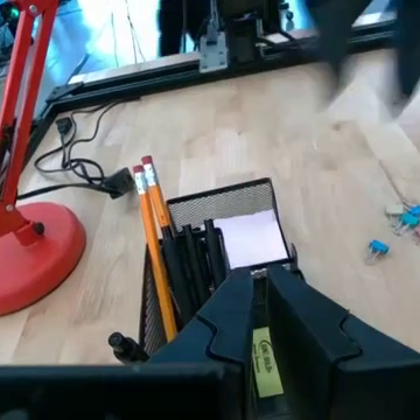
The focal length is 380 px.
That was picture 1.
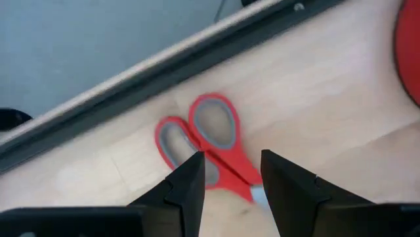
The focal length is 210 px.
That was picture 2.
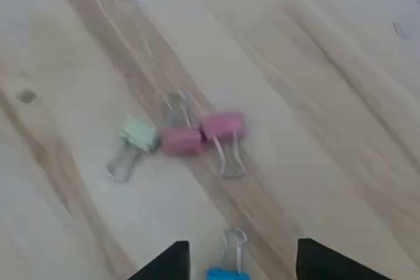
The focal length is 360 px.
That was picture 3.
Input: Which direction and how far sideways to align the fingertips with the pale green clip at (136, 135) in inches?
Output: left 1.5 in
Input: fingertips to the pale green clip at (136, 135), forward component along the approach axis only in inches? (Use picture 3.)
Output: 1.6 in
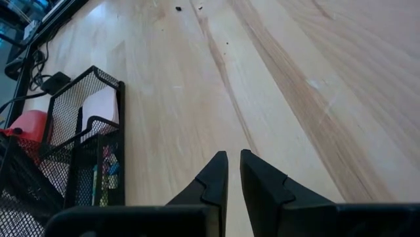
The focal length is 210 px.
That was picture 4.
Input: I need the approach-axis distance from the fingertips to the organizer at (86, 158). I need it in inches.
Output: 6.3 in
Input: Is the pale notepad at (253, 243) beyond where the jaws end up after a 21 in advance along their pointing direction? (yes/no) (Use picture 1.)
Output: no
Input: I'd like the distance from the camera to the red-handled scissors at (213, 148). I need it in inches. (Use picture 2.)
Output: 7.0 in
